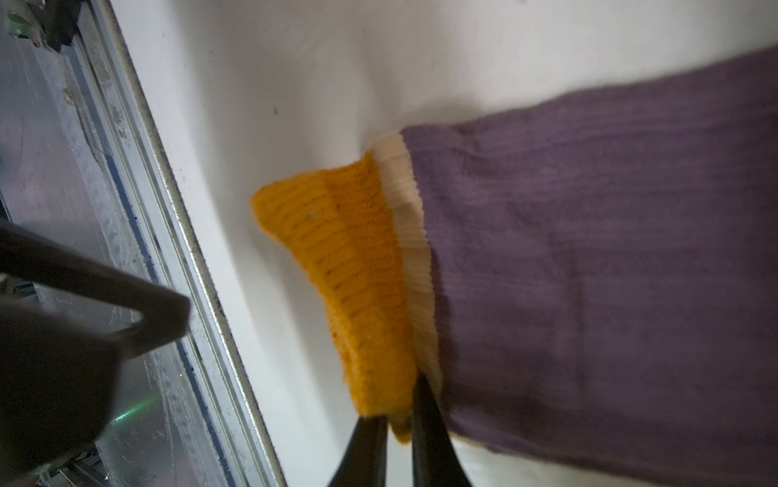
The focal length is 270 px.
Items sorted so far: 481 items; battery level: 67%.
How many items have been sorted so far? A total of 481 items have been sorted so far.
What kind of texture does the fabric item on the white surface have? Ribbed knit
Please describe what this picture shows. A dark gripper is at the end of a knitted garment lying on a white surface, with a metallic rail running along the left side.
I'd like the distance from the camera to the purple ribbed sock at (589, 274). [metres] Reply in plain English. It's 0.06 metres away.
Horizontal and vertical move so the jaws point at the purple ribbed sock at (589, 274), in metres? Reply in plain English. Translate 0.04 metres right and 0.05 metres up.
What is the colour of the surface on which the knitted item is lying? White
